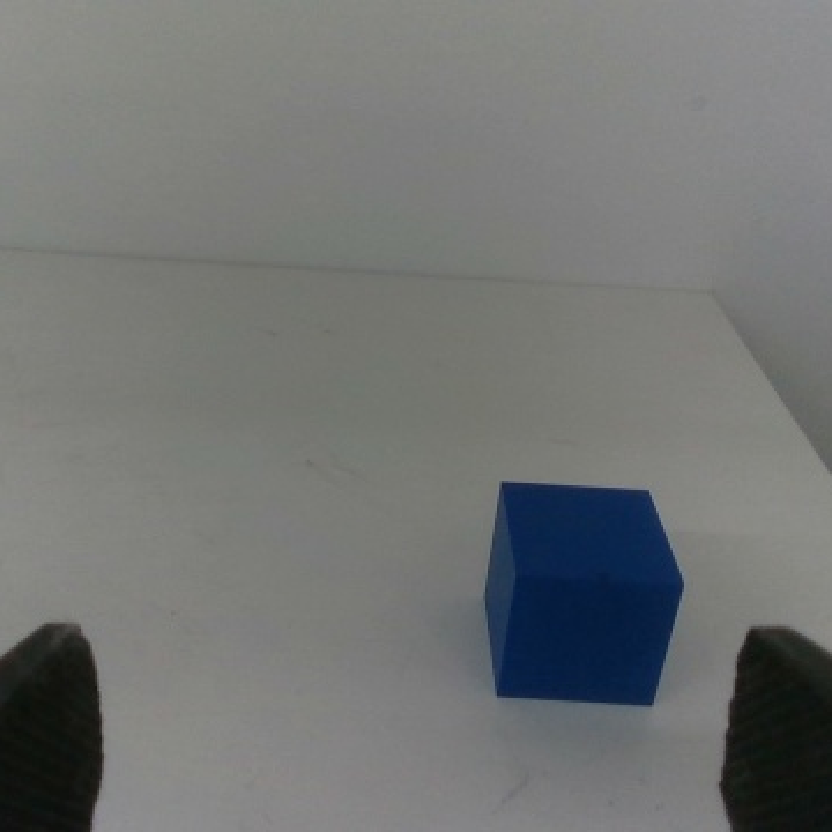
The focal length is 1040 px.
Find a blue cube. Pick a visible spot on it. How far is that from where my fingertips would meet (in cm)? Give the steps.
Where the fingertips would meet: at (423, 692), depth ≈ 11.9 cm
Blue cube: at (583, 588), depth ≈ 31.5 cm
Forward = object depth − fingertip depth = 31.5 − 11.9 = 19.6 cm
Right of the fingertips ≈ 5.9 cm
Down from the fingertips ≈ 2.1 cm
Total distance = √(forward² + right² + down²) = √(19.6² + 5.9² + 2.1²) = 20.6 cm
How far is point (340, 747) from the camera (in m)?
0.321
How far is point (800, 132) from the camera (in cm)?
61.1
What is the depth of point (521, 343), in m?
0.583
